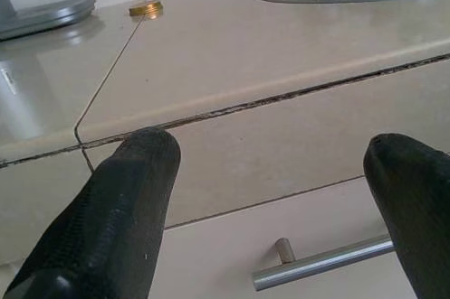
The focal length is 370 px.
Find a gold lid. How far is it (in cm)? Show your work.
Location: (152, 8)
Edge pixels: (133, 16), (162, 5)
Apparent span = sqrt((162 - 133)^2 + (16 - 5)^2) = 31 px
True span ≈ 4.6 cm
Depth = focal length * true span / apparent span = 370 * 4.6 / 31 = 54.9 cm
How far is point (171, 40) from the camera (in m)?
0.361
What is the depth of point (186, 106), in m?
0.214
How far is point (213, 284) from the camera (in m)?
0.278
